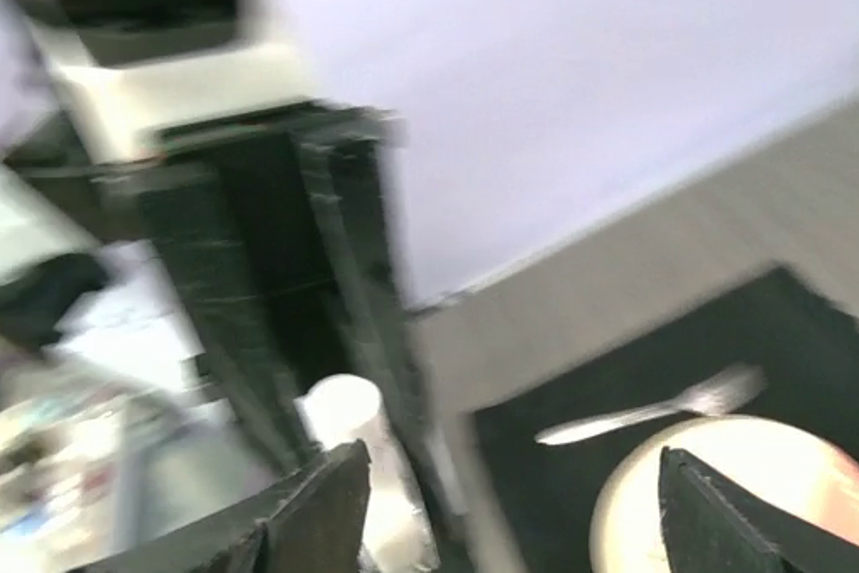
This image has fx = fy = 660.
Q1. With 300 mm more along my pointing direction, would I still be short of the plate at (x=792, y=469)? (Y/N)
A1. N

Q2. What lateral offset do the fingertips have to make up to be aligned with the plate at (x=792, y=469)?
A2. Probably 21.3 cm right.

